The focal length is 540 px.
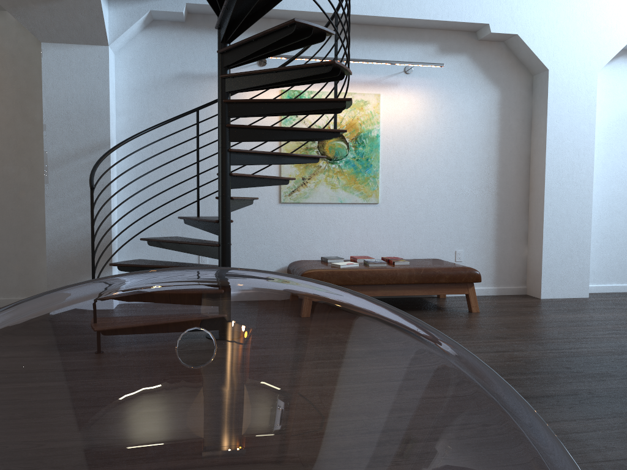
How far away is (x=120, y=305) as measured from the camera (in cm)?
52

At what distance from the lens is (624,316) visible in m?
5.22

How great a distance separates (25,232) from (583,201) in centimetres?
598

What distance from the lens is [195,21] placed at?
557cm

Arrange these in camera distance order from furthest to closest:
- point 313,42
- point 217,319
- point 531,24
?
point 531,24, point 313,42, point 217,319

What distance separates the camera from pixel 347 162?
5.93 m

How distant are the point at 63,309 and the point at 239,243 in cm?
533

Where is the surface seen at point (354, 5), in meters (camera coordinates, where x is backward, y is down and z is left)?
(-5.54, -2.34, -0.42)

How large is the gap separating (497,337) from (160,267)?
277cm

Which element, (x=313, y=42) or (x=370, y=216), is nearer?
(x=313, y=42)

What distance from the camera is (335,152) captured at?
590cm

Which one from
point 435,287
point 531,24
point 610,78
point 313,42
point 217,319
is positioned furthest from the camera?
point 610,78

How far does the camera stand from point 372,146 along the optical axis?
597cm

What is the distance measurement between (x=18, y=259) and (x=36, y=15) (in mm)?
2331

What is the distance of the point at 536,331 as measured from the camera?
180 inches

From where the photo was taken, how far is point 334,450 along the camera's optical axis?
519 mm

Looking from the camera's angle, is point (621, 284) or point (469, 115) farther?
point (621, 284)

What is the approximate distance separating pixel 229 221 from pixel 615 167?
4.87 meters

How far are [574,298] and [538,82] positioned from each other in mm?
2479

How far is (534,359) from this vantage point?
3.76m

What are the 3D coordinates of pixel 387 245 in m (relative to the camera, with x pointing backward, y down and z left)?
(-6.08, 0.12, -0.83)

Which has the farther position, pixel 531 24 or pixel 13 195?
pixel 531 24

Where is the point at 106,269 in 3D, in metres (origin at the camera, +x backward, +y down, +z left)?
(-5.29, 0.34, 2.01)
